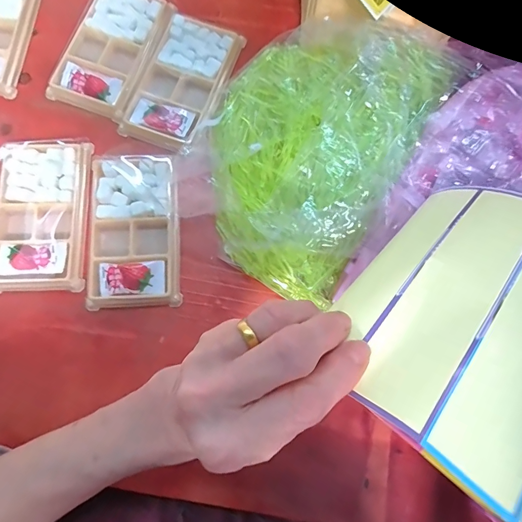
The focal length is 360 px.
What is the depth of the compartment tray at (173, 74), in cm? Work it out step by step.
Opposite edges: (211, 25), (153, 144)
Real size ~ 12.8 cm
Size in pixels = sqrt((211 - 153)**2 + (144 - 25)**2) = 132 px
Depth = focal length * real size / size in pixels = 360 * 12.8 / 132 = 34.9 cm
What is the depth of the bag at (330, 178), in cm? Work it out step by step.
Opposite edges: (392, 25), (243, 272)
Real size ~ 23.9 cm
Size in pixels = sqrt((392 - 243)**2 + (272 - 25)**2) = 288 px
Depth = focal length * real size / size in pixels = 360 * 23.9 / 288 = 29.9 cm
